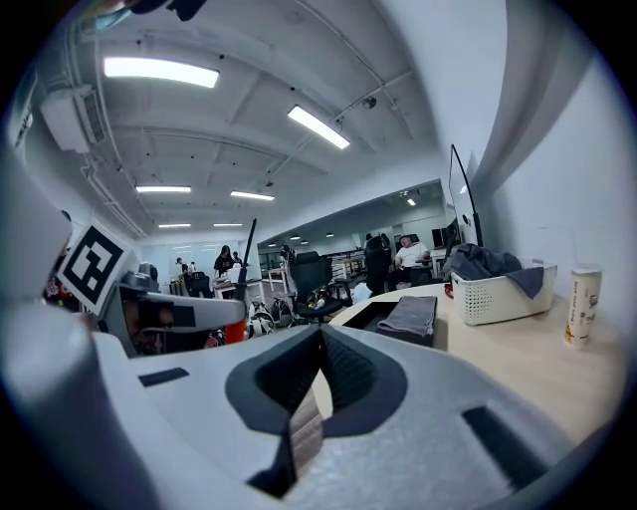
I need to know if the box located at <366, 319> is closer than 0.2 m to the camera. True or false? false
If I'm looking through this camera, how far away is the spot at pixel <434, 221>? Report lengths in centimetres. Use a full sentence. The spot at pixel <434, 221> is at a depth of 358.1 cm.
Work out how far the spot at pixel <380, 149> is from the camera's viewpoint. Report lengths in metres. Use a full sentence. In this image, the depth of the spot at pixel <380, 149> is roughly 2.952 m.
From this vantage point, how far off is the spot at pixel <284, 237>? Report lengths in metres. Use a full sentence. From the viewpoint of this photo, the spot at pixel <284, 237> is 5.757 m away.
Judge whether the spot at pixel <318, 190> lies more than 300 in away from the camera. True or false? false
